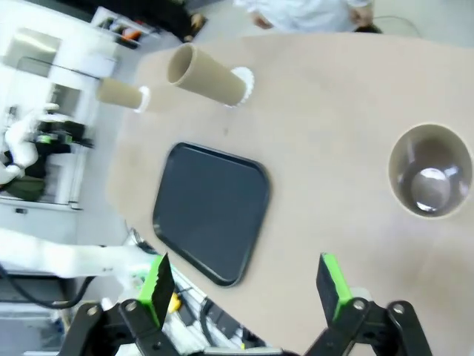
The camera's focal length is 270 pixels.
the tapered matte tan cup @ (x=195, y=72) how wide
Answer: Roughly 7.1 centimeters
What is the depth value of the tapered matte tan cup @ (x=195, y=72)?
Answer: Roughly 43.8 centimeters
